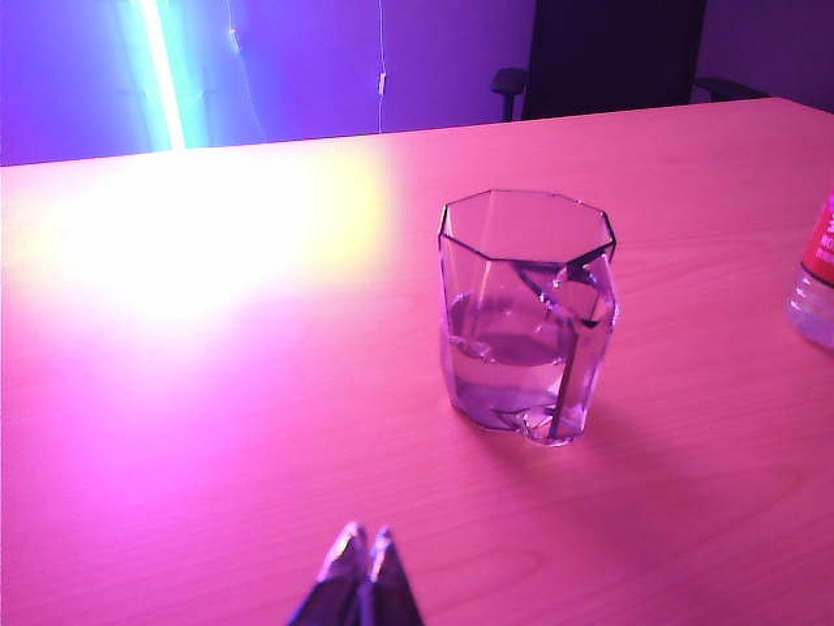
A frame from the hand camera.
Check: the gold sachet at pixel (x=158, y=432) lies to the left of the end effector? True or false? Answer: This photo doesn't show any gold sachet.
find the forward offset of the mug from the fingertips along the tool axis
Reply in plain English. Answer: Looking down the gripper's axis, the fingertips are behind the mug by 148 mm.
